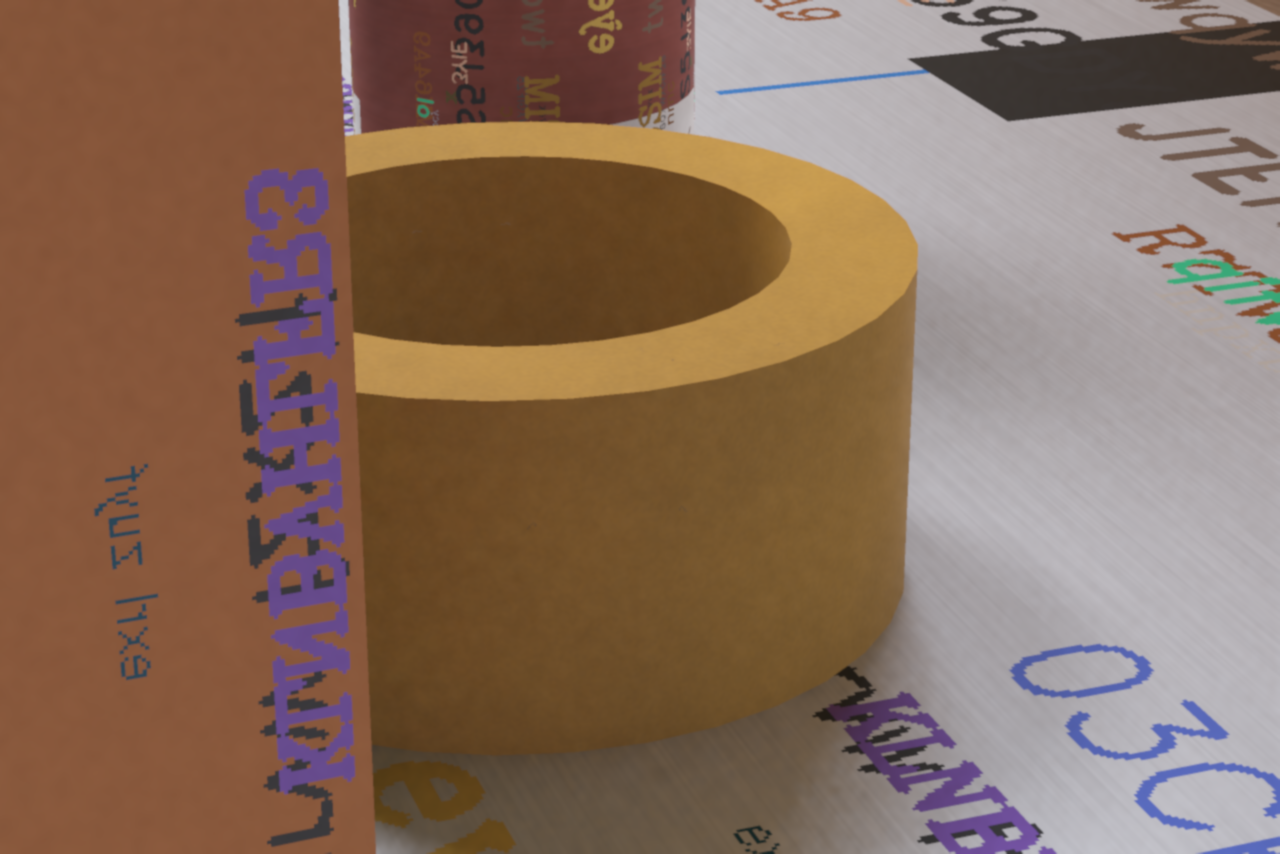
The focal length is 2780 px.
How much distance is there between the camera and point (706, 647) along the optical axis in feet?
1.143

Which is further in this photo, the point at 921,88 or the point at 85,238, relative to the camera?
the point at 921,88

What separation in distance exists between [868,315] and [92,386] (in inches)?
5.69

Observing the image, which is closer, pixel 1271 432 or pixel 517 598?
pixel 517 598

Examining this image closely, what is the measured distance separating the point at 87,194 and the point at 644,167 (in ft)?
0.629

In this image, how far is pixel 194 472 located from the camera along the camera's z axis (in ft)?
0.775

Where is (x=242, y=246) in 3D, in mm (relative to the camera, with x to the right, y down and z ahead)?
(-33, -15, 230)

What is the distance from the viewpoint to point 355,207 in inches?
16.03

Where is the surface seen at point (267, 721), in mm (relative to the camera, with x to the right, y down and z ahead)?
(-33, 26, 248)

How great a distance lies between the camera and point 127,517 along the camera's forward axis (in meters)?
0.236

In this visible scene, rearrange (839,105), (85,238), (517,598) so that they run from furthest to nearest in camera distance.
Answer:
(839,105) > (517,598) > (85,238)

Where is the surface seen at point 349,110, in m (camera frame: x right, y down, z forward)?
(-0.062, -0.068, 0.597)

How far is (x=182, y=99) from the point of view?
8.81 inches

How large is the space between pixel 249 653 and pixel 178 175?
4.5 cm

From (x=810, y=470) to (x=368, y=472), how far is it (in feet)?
0.184

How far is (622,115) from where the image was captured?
505 mm

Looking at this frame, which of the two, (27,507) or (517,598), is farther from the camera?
(517,598)

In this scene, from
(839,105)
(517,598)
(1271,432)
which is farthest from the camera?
(839,105)

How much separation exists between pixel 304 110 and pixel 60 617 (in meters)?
0.048

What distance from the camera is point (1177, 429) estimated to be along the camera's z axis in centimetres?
44.0

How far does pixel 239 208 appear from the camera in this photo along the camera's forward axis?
22.9 centimetres

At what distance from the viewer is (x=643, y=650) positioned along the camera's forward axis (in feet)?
1.130

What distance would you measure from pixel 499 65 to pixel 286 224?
268mm
